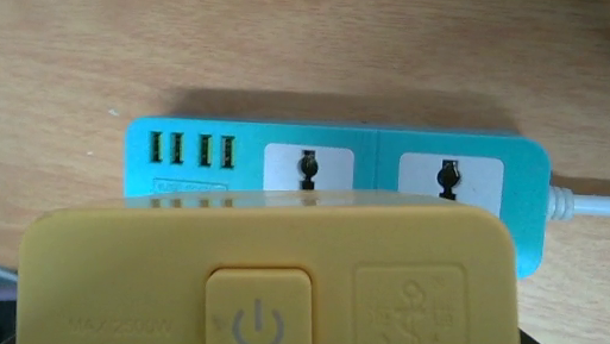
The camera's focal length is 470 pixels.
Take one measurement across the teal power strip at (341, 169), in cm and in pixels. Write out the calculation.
Actual span ≈ 15.6 cm
Edge pixels: (130, 127), (546, 211)
Span in pixels = √((546 − 130)² + (211 − 127)²) = 424 px
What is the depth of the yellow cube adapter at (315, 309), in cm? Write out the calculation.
Actual span ≈ 5.9 cm
Edge pixels: (18, 309), (515, 309)
Span in pixels = 515 − 18 = 497 px
Distance from the camera = focal length × actual span / span in pixels = 470 × 5.9 / 497 = 5.6 cm
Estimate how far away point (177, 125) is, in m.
0.19
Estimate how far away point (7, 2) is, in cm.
24.3
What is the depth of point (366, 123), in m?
0.19
